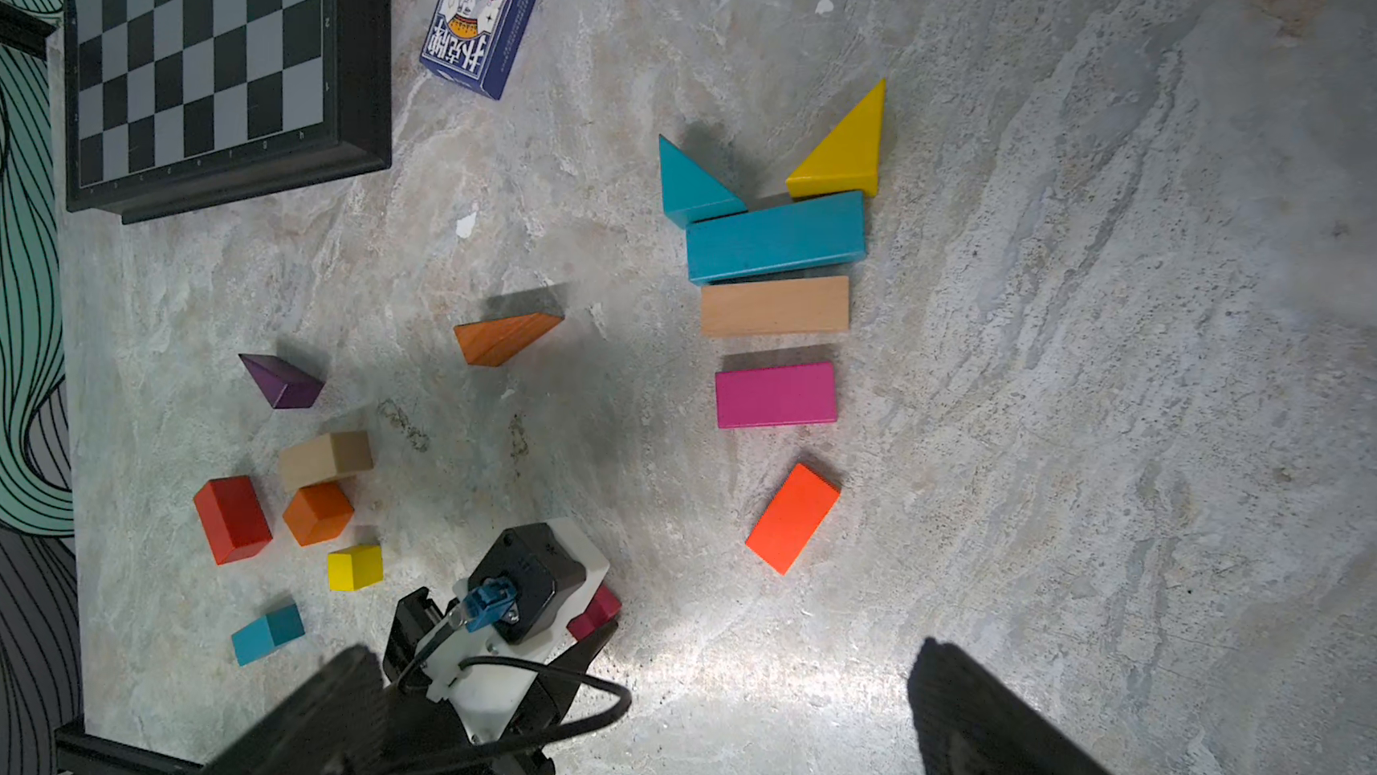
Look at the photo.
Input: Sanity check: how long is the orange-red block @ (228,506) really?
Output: About 6.2 centimeters.
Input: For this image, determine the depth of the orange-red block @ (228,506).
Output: Approximately 42.3 centimeters.
